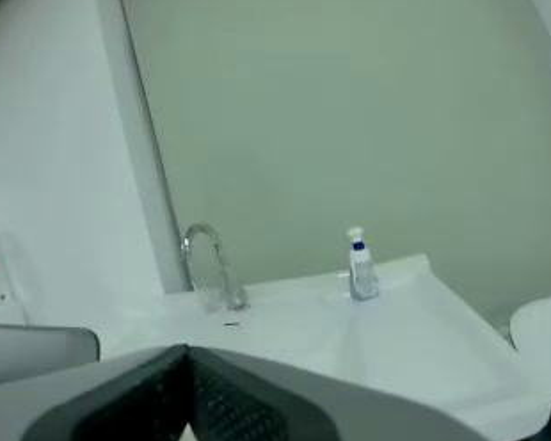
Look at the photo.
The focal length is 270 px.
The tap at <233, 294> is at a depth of 658 mm.
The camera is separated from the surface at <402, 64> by 740 mm.
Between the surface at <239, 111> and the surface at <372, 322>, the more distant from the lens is the surface at <239, 111>.
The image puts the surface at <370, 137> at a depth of 783 mm.
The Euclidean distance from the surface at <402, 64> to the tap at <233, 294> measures 811 mm.
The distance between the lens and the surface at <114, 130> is 731 mm.
